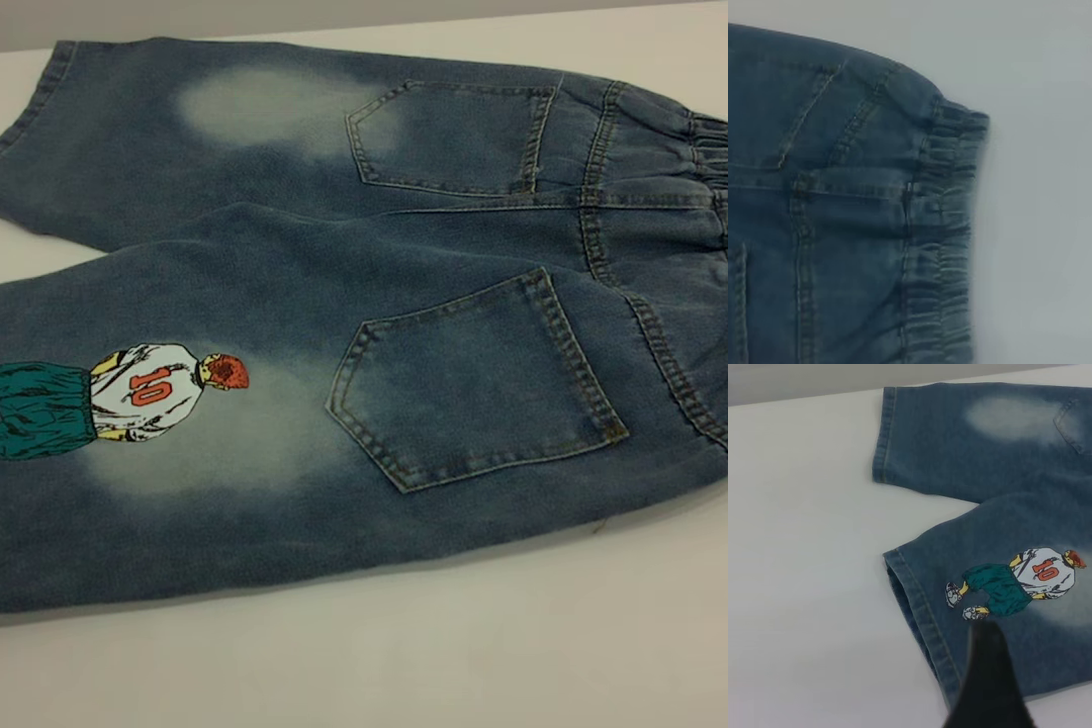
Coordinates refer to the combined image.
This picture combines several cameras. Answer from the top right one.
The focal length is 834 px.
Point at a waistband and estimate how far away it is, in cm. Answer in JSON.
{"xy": [939, 257], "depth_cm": 52.3}
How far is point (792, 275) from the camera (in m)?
0.521
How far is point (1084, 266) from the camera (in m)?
0.523
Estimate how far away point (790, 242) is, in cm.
53.8
